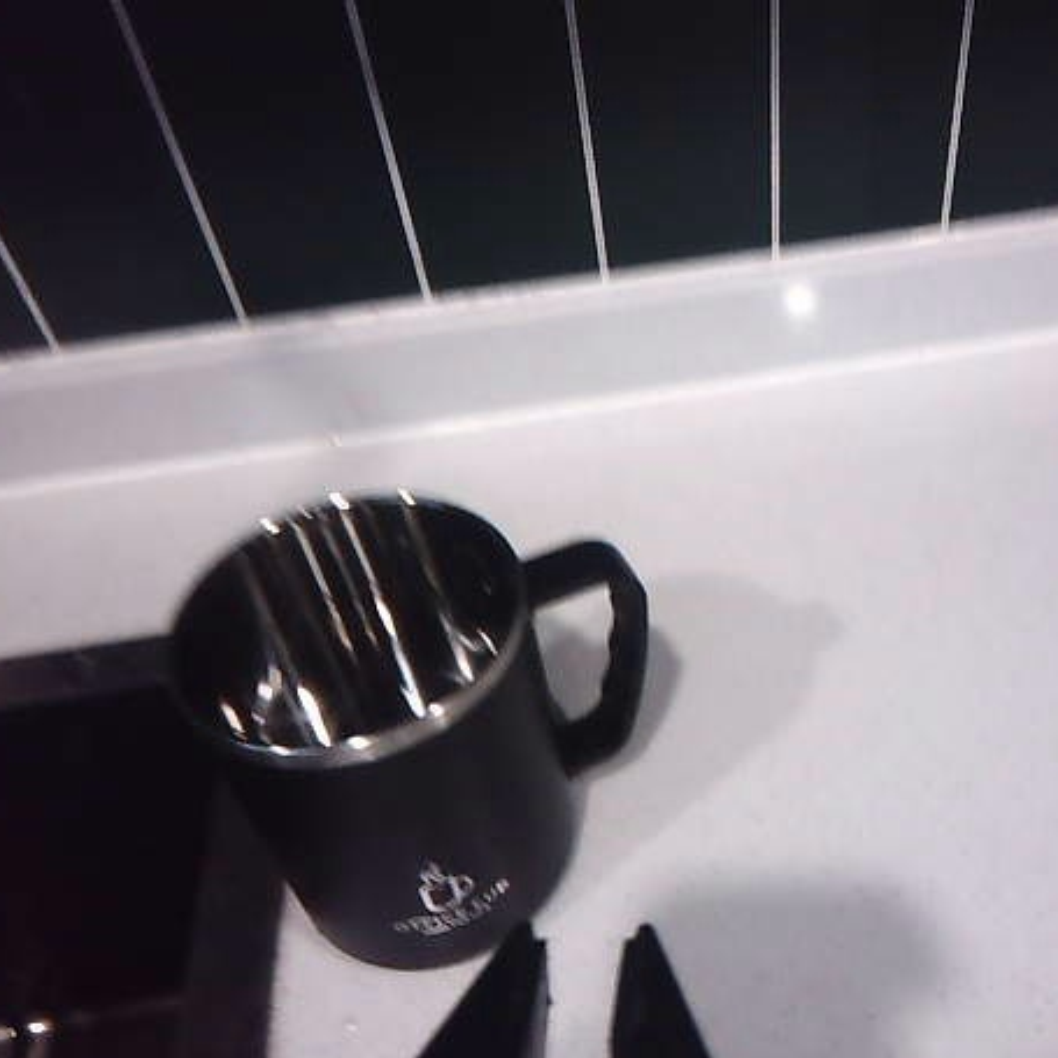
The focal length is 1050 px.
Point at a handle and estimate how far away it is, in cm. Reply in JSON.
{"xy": [591, 738], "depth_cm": 32.3}
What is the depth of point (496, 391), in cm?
48.0
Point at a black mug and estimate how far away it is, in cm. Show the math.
Location: (359, 675)
Endpoints: (335, 943), (445, 506)
Span in the image = √((445 − 335)² + (943 − 506)²) = 451 px
Actual span ≈ 12.7 cm
Depth = focal length × actual span / span in the image = 1050 × 12.7 / 451 = 29.6 cm
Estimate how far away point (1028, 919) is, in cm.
30.6
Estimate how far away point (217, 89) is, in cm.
38.5
